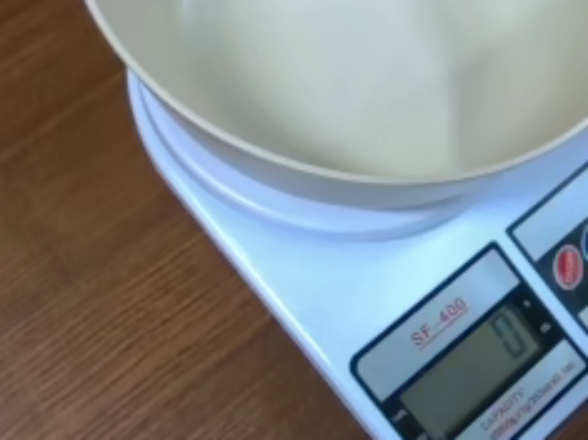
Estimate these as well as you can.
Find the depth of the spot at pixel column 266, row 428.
approx. 10.9 inches

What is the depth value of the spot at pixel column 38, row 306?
approx. 11.3 inches

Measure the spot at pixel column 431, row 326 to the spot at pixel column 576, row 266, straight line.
approx. 2.3 inches

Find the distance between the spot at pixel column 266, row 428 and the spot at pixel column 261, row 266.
approx. 2.2 inches

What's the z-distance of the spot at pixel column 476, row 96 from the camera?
approx. 10.7 inches

